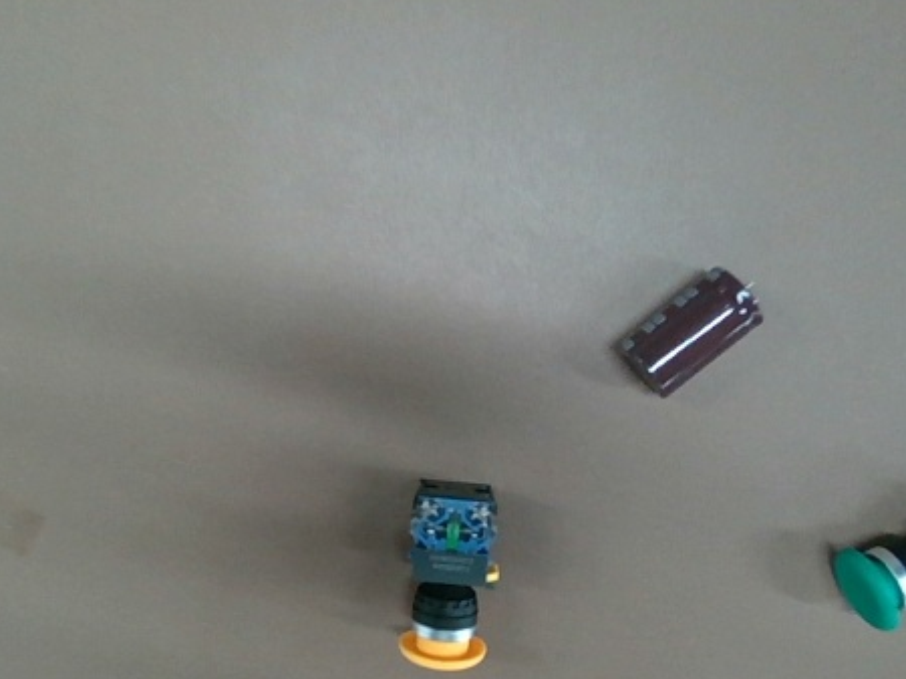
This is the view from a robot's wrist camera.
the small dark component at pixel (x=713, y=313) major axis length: 5.5 centimeters
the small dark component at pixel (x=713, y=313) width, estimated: 2.8 centimeters
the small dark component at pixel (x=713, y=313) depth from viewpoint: 31.0 centimeters
